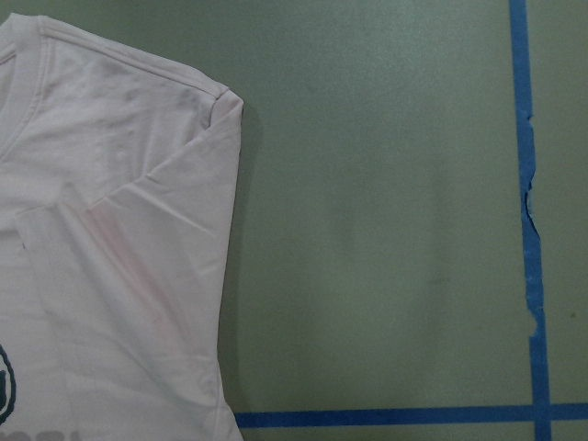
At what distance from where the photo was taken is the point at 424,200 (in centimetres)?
25.9

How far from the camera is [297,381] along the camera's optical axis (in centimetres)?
26.1

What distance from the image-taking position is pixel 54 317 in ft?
0.90

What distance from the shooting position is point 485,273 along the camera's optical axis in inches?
10.02

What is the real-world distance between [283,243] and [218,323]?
6.5cm

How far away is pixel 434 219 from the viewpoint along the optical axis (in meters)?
0.26

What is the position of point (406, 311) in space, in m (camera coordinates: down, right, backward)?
(0.056, 0.068, -0.258)

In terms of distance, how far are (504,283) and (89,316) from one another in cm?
25.8

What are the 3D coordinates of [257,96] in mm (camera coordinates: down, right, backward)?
(-78, -24, -269)

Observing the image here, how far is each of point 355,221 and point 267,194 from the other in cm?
5.7

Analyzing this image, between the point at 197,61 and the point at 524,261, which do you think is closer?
the point at 524,261

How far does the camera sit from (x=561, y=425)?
0.25 meters

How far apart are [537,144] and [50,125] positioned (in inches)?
12.09

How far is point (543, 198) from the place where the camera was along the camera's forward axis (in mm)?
253

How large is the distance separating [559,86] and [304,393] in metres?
0.24

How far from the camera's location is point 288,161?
26.7 centimetres

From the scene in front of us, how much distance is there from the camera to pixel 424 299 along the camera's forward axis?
0.843 ft

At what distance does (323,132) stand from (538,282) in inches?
6.18

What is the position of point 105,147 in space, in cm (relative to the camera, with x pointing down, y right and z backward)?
(-4.6, -12.3, -27.5)
